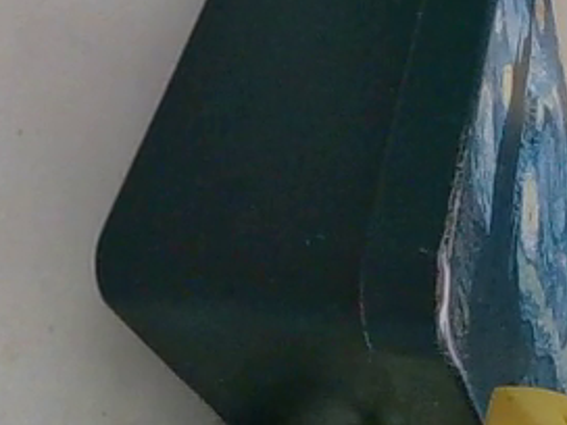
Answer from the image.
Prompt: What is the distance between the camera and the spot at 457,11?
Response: About 0.175 m.

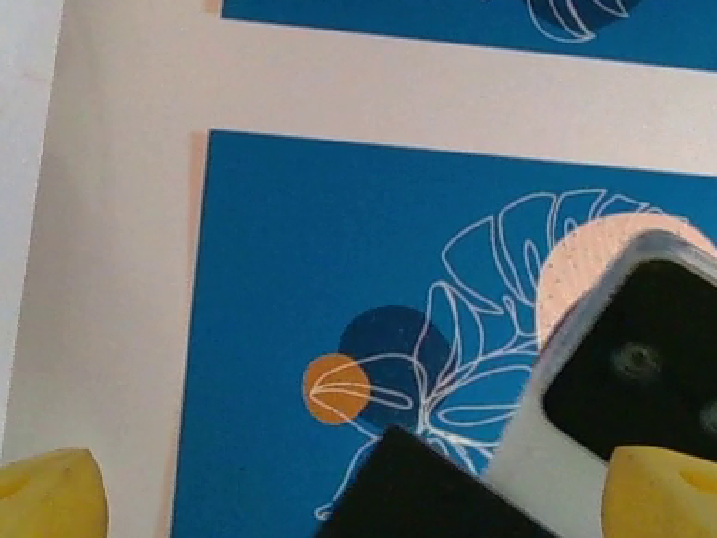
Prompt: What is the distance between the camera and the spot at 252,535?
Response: About 0.635 m.

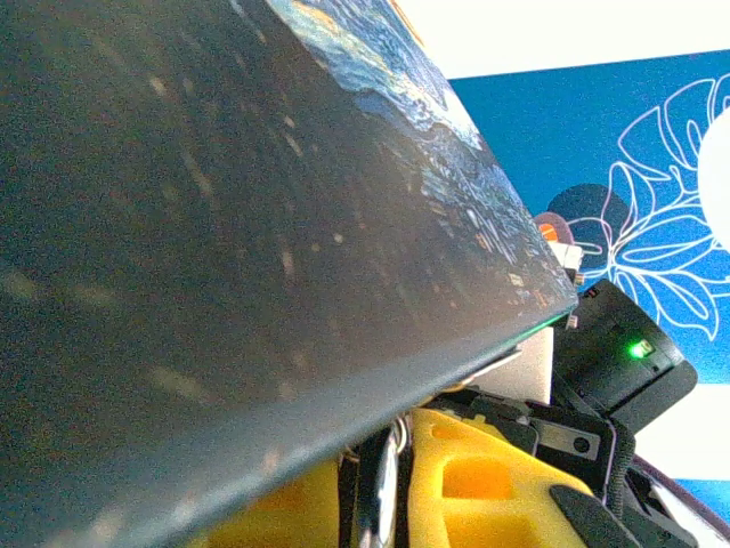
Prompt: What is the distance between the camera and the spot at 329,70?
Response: About 0.082 m.

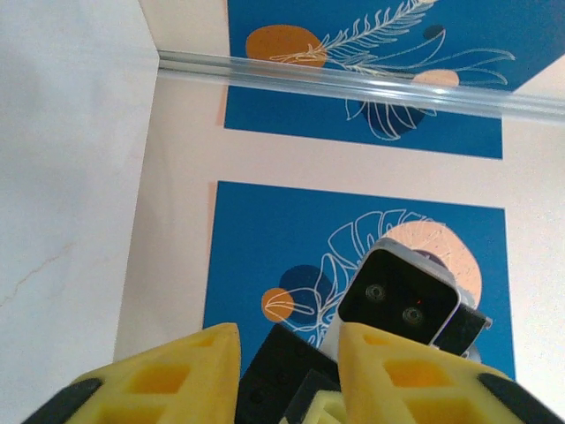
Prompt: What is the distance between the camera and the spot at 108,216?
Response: About 0.472 m.

